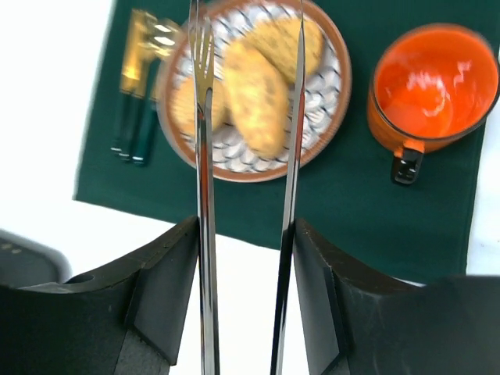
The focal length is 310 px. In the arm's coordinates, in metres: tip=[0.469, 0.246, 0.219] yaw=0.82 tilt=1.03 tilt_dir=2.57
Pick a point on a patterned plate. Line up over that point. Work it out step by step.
Patterned plate: pixel (235, 17)
Where the gripper would land: (302, 225)
Offset right in the picture ≈ -0.066 m
Offset up in the picture ≈ 0.232 m
Picture right, in the arm's axes = (cos(yaw), sin(yaw)) = (cos(0.82), sin(0.82)) = (0.682, 0.731)
Picture up, in the arm's axes = (-sin(yaw), cos(yaw)) = (-0.731, 0.682)
Move = offset right × picture right + offset up × picture up = -0.066 × (0.682, 0.731) + 0.232 × (-0.731, 0.682) = (-0.215, 0.110) m
Target = tip + move = (0.469, 0.246) + (-0.215, 0.110) = (0.254, 0.356) m
Distance to move = √((-0.215)² + 0.110²) = 0.242 m
Lined up before moving (within 0.02 m)? 0.242 ≥ 0.02, so no
